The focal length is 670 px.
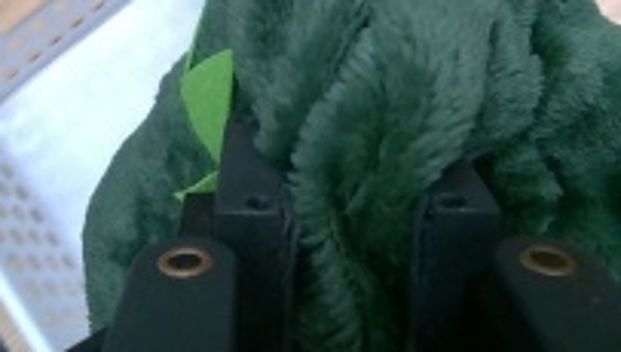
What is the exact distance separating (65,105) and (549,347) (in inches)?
12.31

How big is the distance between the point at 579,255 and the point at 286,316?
0.03 meters

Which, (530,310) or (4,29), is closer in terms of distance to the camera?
(530,310)

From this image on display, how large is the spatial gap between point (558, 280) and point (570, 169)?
0.03m

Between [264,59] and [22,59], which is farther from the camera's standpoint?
[22,59]

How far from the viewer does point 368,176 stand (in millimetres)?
84

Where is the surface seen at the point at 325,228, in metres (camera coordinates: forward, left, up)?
(0.083, -0.002, -0.006)

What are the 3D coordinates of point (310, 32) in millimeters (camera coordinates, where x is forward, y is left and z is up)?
(82, 0, 18)

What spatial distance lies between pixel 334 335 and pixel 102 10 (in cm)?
29.0

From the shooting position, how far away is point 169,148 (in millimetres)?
112

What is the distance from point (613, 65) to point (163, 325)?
0.238 feet

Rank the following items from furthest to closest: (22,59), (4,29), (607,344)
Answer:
(4,29)
(22,59)
(607,344)

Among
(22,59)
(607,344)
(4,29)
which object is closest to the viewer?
(607,344)

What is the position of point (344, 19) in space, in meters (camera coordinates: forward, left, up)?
(0.081, -0.004, 0.019)

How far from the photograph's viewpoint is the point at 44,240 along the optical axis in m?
0.30

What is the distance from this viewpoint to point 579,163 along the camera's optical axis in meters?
0.10

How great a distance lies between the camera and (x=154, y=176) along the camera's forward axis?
11.5cm

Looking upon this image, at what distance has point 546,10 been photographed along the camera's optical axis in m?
0.10

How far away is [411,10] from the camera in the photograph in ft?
0.26

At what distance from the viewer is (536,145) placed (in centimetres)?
9.8

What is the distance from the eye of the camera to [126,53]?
335mm

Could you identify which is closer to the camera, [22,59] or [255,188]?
[255,188]

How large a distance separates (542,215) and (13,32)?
0.28 meters
